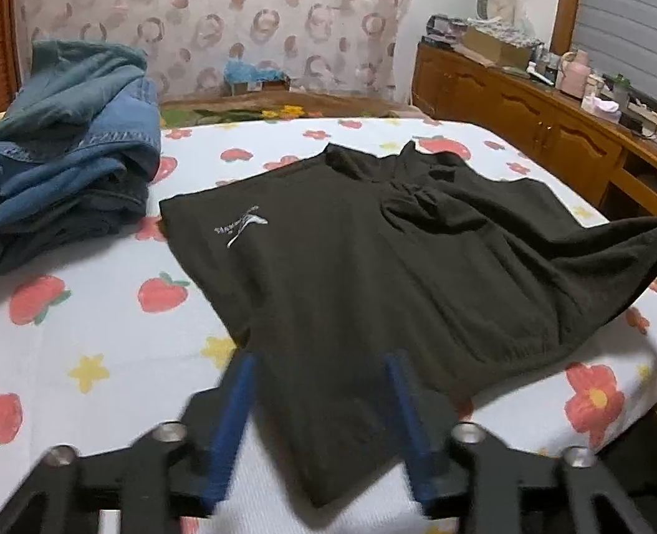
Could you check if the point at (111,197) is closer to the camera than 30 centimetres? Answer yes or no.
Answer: Yes.
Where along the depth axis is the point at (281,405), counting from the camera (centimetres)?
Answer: About 15.8 centimetres from the camera.
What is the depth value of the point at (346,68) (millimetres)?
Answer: 1828 millimetres or so.
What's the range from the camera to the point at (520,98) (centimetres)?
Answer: 131.9 centimetres, roughly.
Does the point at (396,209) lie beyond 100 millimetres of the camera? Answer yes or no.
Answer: Yes.
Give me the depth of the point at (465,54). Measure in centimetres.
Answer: The depth is 158.5 centimetres.
